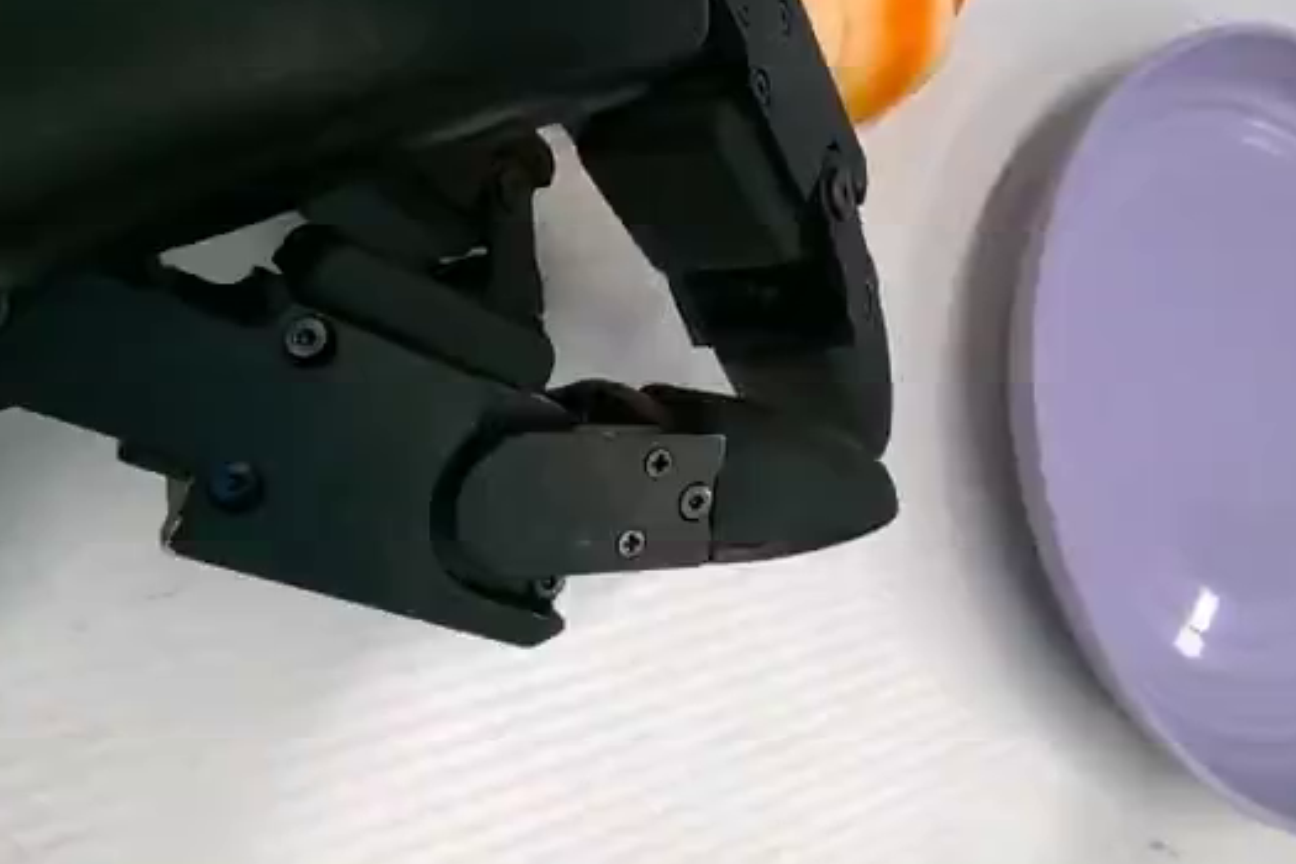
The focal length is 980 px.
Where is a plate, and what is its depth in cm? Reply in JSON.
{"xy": [1265, 452], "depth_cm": 26.3}
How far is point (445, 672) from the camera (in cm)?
17.4
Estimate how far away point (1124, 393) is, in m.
0.24
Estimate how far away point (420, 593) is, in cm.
8.7
